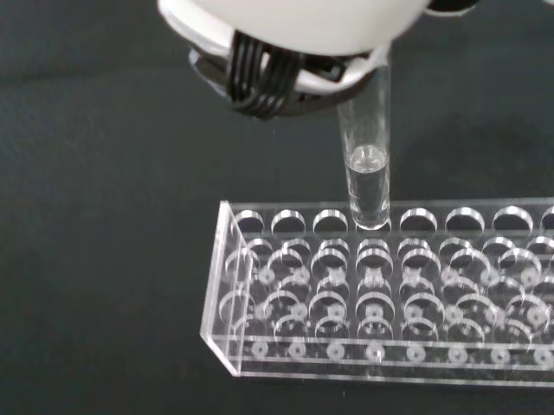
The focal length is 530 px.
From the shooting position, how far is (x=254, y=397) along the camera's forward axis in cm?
32.5

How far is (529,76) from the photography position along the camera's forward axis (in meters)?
0.42

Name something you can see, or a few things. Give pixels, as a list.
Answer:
- test tube (367, 163)

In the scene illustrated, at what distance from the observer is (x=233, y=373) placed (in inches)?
13.05

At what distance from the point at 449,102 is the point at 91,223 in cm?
29.7

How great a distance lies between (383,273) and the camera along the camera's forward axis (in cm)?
35.1

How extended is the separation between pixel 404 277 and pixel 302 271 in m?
0.07

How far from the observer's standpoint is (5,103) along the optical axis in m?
0.49

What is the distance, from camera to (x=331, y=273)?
1.166 ft

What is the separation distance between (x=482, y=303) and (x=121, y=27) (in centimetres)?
42.1

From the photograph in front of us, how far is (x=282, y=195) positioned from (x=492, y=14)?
25.4 centimetres

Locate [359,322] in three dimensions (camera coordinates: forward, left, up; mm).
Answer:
(336, -51, -72)

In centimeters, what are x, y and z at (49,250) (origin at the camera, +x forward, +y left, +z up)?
(40.3, 17.4, -3.2)

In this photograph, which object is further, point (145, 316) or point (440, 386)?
point (145, 316)

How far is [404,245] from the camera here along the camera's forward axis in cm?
35.8

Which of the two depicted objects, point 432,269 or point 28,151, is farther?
point 28,151

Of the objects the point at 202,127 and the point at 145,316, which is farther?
the point at 202,127

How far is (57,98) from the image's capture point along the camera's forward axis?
0.49m
